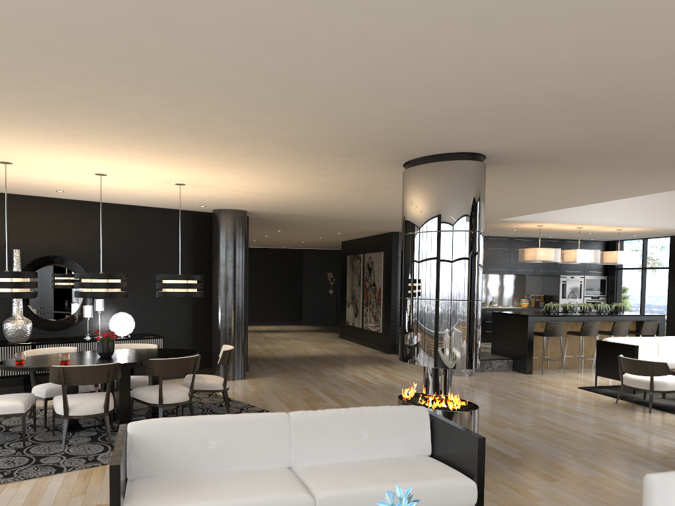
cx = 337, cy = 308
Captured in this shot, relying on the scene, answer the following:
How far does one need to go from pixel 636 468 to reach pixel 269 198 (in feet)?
17.6

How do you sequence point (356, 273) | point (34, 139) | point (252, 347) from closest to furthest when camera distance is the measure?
point (34, 139) → point (252, 347) → point (356, 273)

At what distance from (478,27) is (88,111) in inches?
104

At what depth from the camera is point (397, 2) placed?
229 cm

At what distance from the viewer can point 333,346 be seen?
14.3 meters

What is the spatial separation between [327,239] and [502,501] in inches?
470

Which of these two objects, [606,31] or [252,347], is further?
[252,347]

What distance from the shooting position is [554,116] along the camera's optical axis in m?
3.82

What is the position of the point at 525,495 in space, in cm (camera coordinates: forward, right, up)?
(450, 145, -145)

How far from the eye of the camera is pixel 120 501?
2.81 metres

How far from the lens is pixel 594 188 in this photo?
6626mm

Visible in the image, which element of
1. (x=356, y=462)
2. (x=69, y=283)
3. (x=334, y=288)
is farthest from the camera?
(x=334, y=288)

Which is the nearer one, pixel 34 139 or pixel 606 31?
pixel 606 31

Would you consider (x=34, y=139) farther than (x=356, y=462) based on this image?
Yes

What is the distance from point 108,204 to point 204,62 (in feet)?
20.7

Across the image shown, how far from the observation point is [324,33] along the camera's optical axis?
2579 millimetres

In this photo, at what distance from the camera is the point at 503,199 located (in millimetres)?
7630

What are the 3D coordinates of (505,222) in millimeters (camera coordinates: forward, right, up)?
(10542, 3051, 1566)

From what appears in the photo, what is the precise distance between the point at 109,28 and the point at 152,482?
2318 millimetres

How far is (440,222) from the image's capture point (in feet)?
16.4

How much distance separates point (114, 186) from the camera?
7.04 meters

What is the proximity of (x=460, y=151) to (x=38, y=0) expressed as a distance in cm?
338

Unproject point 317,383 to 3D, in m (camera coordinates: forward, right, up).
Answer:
(9.20, -0.32, -1.19)
